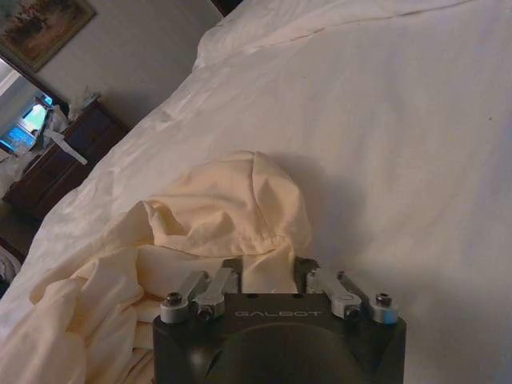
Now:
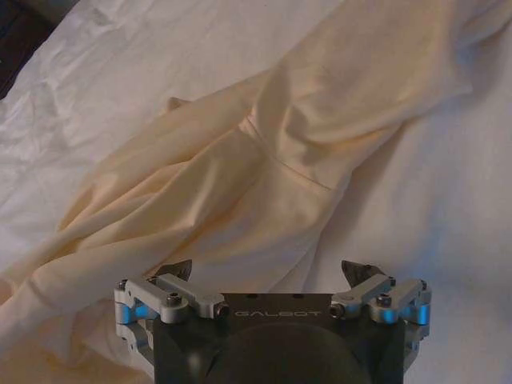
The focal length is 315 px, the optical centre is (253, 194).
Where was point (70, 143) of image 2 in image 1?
[113, 216]
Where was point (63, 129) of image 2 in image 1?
[112, 205]
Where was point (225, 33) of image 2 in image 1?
[263, 106]
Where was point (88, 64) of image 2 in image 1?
[146, 151]
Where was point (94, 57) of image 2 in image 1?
[152, 145]
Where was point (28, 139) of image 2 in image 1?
[82, 216]
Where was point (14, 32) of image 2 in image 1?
[104, 139]
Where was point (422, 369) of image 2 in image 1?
out of view
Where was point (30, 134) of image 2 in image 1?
[86, 211]
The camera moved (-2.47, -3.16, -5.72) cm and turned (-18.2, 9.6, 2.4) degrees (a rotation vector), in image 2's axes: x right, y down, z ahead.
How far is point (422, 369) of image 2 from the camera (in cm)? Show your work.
In image 1: out of view, so can't triangulate
Estimated depth ≈ 20.2 cm
